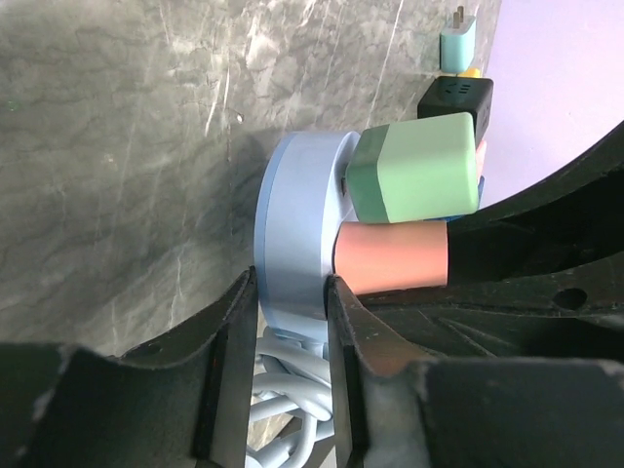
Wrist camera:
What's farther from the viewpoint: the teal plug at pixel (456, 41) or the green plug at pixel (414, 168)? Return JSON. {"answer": "teal plug"}
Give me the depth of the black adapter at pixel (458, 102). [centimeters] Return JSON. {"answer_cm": 37.1}
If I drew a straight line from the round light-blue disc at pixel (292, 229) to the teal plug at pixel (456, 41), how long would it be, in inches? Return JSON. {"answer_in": 13.6}
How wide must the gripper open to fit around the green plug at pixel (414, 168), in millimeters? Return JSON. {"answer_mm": 45}
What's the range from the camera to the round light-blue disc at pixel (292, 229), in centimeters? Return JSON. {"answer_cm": 14.2}
